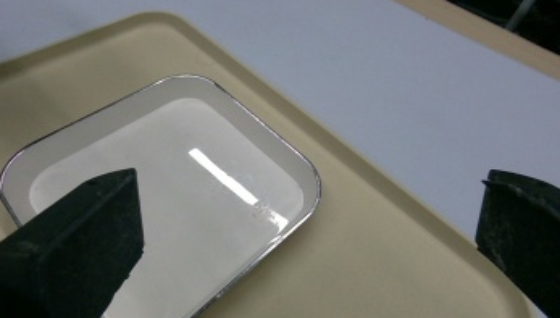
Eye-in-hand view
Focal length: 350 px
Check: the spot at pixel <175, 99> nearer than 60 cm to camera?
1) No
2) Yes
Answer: 2)
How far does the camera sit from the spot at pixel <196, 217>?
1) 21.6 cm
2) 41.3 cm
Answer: 1)
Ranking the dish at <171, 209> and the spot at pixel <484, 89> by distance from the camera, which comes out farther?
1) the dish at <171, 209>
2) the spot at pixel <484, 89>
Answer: 2)
